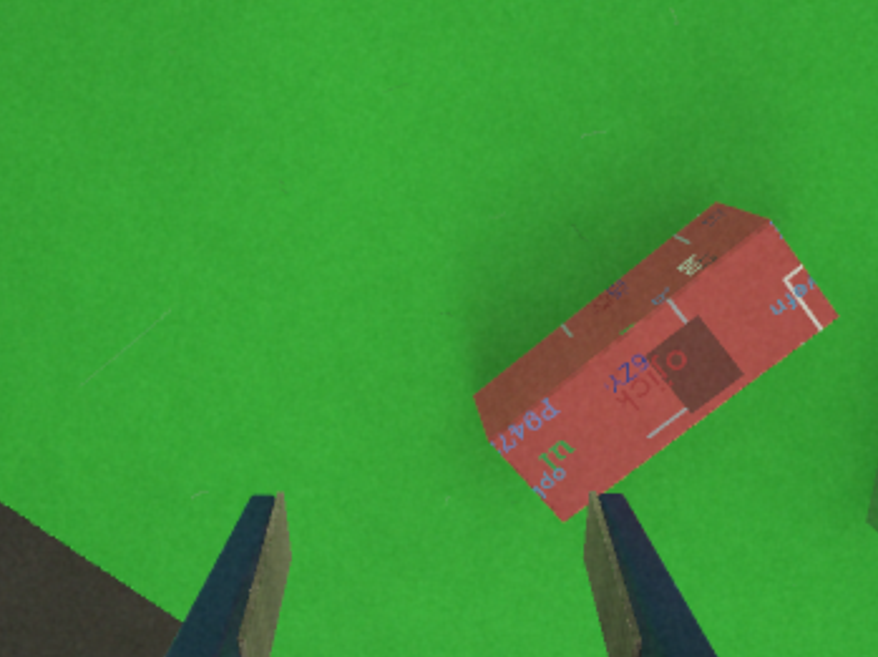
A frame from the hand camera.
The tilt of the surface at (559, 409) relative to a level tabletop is 1 degree.
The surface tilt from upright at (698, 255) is 0 degrees.
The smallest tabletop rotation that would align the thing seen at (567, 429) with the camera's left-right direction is 40 degrees.
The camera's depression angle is 72 degrees.
